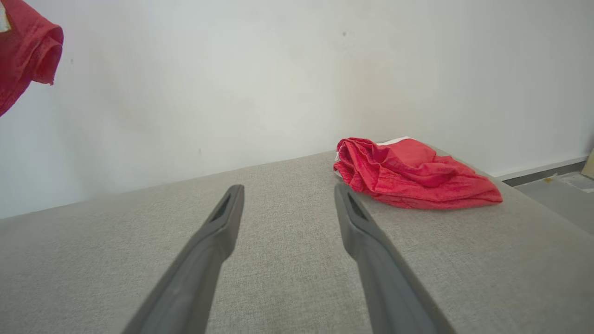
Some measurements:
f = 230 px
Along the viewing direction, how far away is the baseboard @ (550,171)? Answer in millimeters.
About 754mm.
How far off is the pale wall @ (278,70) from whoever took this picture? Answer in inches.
About 19.5in.
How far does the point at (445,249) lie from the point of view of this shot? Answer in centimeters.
About 21.0cm.
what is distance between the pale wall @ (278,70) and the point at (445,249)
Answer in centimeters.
About 45.9cm.
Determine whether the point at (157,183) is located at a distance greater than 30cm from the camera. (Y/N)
Y.
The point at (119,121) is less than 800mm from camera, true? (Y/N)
Y.
